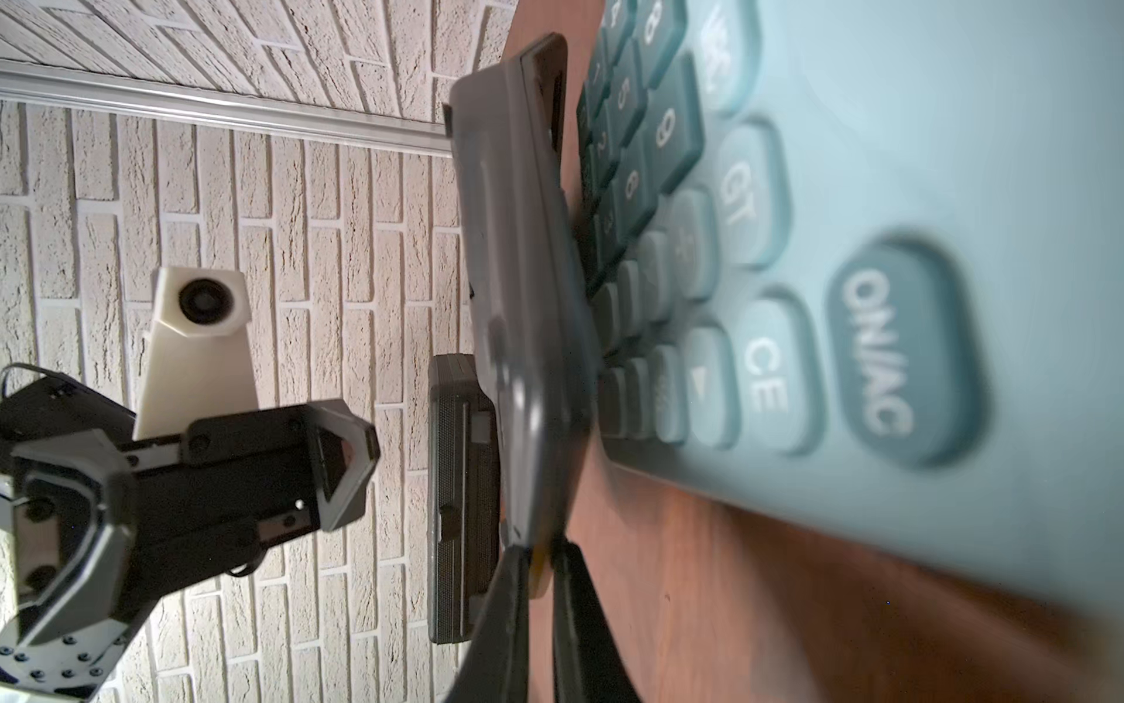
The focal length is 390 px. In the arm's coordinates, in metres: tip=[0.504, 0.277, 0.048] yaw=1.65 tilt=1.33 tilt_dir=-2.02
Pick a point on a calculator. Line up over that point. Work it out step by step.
Calculator: pixel (849, 225)
Spot straight below the gripper: (673, 552)
Error right in the image: about 0.064 m
Error up in the image: about 0.060 m
Image right, in the arm's axes = (cos(yaw), sin(yaw)) = (cos(1.65), sin(1.65)) = (-0.079, 0.997)
Image up, in the arm's axes = (-sin(yaw), cos(yaw)) = (-0.997, -0.079)
Move = error right * image right + error up * image up = 0.064 * (-0.079, 0.997) + 0.060 * (-0.997, -0.079) = (-0.065, 0.059) m
Target = tip + move = (0.504, 0.277) + (-0.065, 0.059) = (0.439, 0.336) m
Length of the move = sqrt((-0.065)^2 + 0.059^2) = 0.088 m
Lined up before the move (within 0.02 m)? 0.088 >= 0.02, so no
